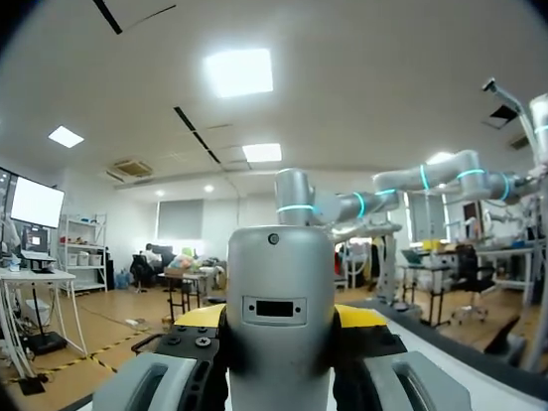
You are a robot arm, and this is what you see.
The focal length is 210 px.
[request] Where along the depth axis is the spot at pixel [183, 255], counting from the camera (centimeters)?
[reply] 218.0 centimeters.
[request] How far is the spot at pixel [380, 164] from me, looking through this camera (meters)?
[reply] 3.875 meters.
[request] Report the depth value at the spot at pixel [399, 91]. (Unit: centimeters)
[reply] 186.9 centimeters.
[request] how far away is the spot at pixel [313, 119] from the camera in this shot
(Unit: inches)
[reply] 103.2 inches.
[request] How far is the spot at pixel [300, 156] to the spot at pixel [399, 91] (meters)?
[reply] 2.122 meters.
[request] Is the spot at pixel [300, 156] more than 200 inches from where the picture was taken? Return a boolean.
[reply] False
